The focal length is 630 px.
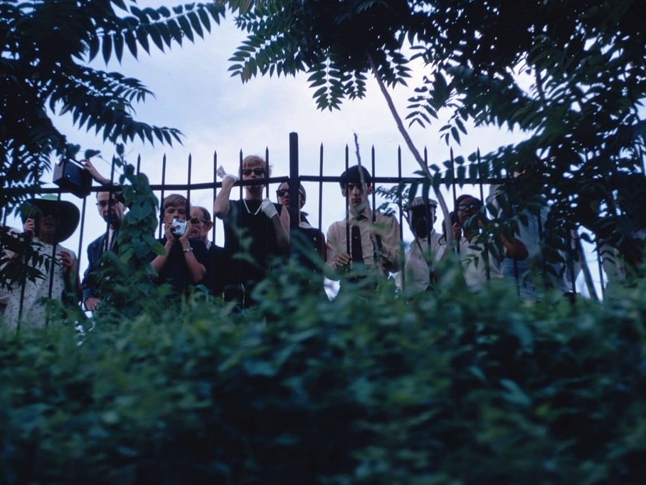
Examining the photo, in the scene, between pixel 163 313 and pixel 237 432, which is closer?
pixel 237 432

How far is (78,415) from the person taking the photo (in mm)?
1913

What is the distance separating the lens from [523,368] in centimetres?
215

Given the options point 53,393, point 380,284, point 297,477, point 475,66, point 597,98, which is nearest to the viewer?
point 297,477

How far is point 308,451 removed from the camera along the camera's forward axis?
1.82 metres

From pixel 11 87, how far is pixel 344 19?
9.31ft

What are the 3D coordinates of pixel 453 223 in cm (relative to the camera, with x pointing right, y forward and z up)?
(127, 617, 18)

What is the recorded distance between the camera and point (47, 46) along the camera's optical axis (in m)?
4.35

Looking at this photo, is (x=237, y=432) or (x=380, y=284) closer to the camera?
(x=237, y=432)

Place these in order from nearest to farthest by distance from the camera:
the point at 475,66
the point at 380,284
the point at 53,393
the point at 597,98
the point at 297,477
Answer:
the point at 297,477, the point at 53,393, the point at 380,284, the point at 597,98, the point at 475,66

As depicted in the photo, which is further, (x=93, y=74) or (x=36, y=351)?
(x=93, y=74)

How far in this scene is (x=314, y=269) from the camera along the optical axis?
16.9ft

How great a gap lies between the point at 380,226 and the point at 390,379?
0.84 meters

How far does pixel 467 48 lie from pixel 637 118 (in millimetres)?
2002

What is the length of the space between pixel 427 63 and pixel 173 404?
4.74m

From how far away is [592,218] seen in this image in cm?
398

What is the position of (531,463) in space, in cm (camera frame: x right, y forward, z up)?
(49, 148, -52)

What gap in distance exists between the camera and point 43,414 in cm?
199

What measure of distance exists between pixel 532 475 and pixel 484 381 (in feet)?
1.51

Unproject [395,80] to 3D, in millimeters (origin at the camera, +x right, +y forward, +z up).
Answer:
(677, 5917, 1504)

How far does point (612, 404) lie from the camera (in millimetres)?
1871

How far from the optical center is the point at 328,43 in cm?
583

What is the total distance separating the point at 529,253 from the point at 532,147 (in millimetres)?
1896
